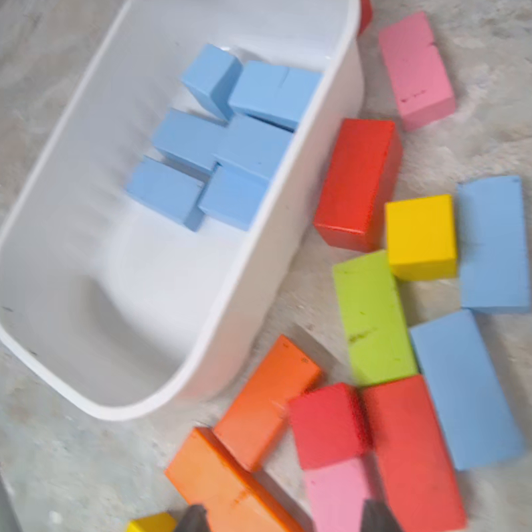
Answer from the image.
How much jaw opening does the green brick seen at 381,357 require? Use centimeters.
2.9
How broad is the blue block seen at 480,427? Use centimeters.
2.9
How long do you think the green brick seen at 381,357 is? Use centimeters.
5.9
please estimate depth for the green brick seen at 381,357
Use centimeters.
21.7
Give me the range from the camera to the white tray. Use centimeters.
30.6
